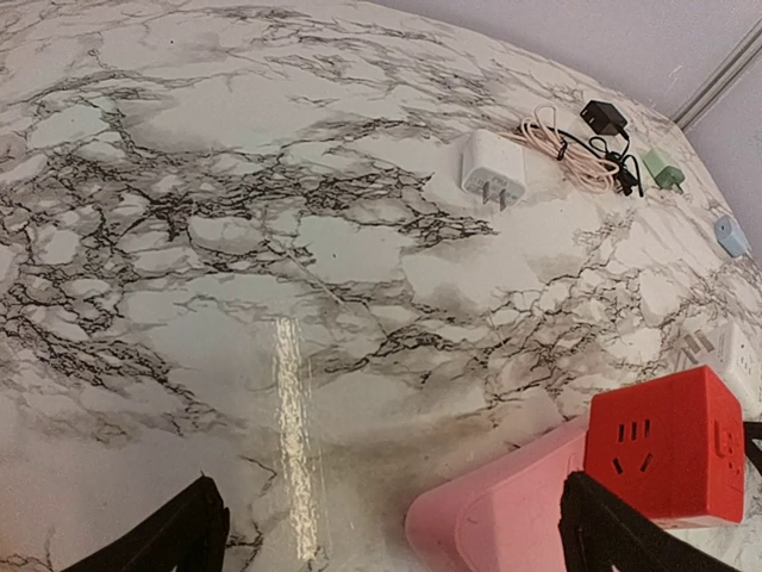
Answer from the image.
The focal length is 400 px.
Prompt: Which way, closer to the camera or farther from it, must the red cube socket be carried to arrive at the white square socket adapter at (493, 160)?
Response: farther

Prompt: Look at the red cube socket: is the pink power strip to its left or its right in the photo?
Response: left

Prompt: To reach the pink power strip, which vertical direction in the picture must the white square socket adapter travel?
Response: down

